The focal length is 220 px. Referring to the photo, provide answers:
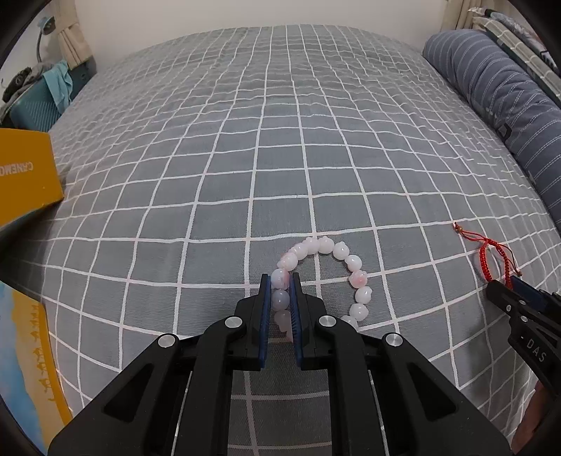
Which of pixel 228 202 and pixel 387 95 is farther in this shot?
pixel 387 95

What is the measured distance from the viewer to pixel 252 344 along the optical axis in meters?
0.07

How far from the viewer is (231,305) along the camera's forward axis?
133mm

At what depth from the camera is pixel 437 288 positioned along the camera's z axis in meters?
0.13

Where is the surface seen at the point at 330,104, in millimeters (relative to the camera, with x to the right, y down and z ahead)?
(80, -194, 286)

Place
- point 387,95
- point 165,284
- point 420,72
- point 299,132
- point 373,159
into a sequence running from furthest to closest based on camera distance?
point 420,72, point 387,95, point 299,132, point 373,159, point 165,284

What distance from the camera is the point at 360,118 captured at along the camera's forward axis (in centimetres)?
26.6

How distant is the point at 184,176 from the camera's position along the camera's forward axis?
7.85 inches

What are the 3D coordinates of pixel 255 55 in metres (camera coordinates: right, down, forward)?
(-0.063, -0.469, 0.437)

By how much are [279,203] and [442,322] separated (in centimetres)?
16.5

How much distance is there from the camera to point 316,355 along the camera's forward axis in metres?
0.06

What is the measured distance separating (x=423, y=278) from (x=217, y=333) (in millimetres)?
150

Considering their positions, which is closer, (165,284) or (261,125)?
(165,284)

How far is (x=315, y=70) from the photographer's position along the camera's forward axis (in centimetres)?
37.5

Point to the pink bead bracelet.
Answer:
[324, 277]

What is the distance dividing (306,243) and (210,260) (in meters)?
0.07

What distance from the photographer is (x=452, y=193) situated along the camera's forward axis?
0.19 m

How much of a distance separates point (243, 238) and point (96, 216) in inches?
6.92
